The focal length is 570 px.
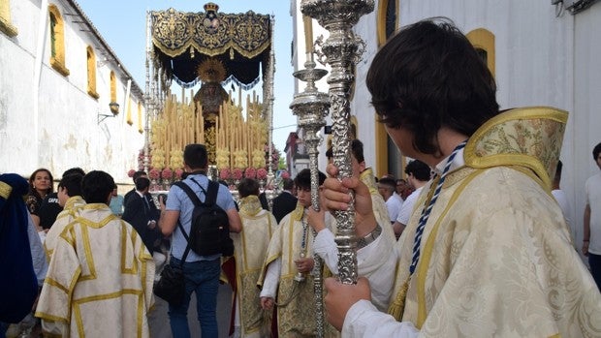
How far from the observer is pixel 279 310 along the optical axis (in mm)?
4348

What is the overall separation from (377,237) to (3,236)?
2034mm

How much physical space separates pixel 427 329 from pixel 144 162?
38.3 feet

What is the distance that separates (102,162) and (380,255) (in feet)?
74.7

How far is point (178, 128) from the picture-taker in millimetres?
12656

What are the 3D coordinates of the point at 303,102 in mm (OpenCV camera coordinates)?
(23, -459, 3891)

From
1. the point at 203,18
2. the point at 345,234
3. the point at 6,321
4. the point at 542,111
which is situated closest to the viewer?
the point at 542,111

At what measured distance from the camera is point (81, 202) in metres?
4.48

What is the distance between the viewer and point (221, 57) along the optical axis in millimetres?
14727

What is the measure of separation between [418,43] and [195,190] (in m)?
3.63

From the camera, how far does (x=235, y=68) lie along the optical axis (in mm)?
15438

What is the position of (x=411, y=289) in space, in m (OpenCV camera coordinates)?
(0.30, 0.32, 1.51)

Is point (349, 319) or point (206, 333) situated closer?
point (349, 319)

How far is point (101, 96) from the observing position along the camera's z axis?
74.2 ft

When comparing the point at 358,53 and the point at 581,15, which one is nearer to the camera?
the point at 358,53

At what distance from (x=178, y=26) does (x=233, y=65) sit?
2.41 m

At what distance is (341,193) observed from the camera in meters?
1.81

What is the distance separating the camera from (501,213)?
1.23 m

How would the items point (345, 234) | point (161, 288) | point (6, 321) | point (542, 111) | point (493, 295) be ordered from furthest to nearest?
1. point (161, 288)
2. point (6, 321)
3. point (345, 234)
4. point (542, 111)
5. point (493, 295)

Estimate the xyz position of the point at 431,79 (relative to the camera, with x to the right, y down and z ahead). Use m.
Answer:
(0.34, -0.23, 1.45)

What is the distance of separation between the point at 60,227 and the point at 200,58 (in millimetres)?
11249

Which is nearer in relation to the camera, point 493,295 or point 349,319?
point 493,295

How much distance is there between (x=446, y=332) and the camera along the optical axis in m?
1.23
